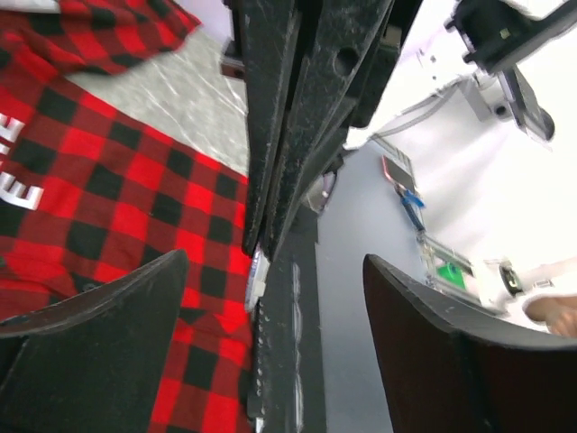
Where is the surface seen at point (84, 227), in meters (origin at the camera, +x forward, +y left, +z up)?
(0.369, 0.214, -0.009)

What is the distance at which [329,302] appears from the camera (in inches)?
23.14

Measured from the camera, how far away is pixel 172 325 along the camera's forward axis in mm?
134

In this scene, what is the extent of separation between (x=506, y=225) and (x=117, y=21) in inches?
61.24

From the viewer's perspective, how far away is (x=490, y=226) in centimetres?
150.2

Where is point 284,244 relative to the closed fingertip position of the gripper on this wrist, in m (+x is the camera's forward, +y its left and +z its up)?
(0.418, -0.001, -0.024)

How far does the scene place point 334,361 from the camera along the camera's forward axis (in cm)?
54.1

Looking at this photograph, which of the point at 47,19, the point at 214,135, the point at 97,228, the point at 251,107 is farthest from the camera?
the point at 214,135

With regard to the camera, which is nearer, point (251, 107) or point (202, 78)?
point (251, 107)

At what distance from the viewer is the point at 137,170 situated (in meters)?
0.44

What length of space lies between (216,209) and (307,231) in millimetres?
185

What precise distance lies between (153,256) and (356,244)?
42.6 cm

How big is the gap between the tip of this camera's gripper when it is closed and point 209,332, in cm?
30.2

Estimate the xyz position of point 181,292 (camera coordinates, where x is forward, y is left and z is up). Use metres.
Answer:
(0.146, 0.044, -0.031)

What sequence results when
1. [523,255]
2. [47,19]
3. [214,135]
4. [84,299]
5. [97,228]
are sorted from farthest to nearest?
[523,255], [214,135], [47,19], [97,228], [84,299]

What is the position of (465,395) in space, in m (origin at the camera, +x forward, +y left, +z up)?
(0.064, -0.033, -0.032)

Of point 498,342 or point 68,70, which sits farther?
point 68,70

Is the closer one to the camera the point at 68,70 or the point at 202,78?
the point at 68,70

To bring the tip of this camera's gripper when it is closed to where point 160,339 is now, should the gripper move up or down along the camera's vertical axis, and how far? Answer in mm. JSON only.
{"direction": "down", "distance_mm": 24}

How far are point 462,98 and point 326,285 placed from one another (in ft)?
2.38

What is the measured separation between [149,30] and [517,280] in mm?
1064

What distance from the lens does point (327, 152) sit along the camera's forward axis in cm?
16.6

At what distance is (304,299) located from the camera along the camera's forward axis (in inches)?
21.67

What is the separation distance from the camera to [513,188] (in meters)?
1.31

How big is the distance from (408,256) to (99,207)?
0.69 meters

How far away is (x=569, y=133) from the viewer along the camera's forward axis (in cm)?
107.6

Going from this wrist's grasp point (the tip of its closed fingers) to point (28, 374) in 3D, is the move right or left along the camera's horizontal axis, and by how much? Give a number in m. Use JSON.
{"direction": "left", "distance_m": 0.039}
